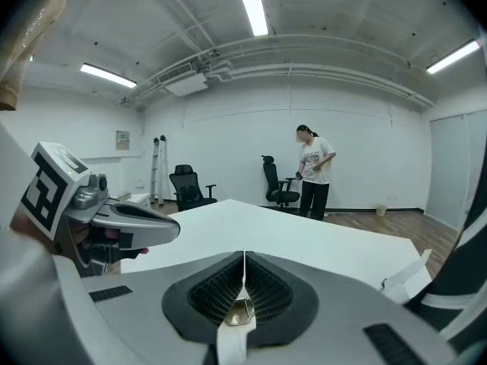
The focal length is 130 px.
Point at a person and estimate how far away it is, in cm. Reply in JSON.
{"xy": [314, 171], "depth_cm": 171.5}
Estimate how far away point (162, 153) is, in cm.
296.1
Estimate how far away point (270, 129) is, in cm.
239.8
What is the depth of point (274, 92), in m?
2.244
